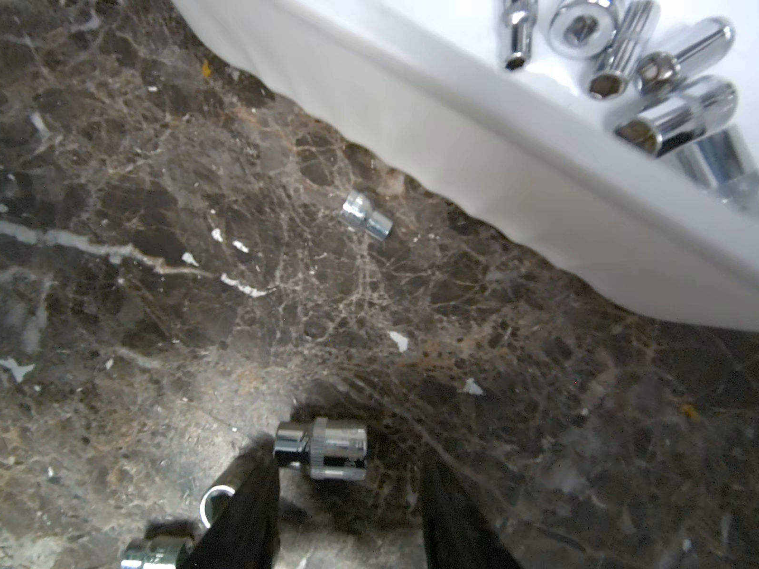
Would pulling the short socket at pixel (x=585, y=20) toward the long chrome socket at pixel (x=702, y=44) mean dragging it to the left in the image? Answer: no
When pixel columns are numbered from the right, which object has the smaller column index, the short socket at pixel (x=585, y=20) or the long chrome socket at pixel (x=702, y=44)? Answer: the long chrome socket
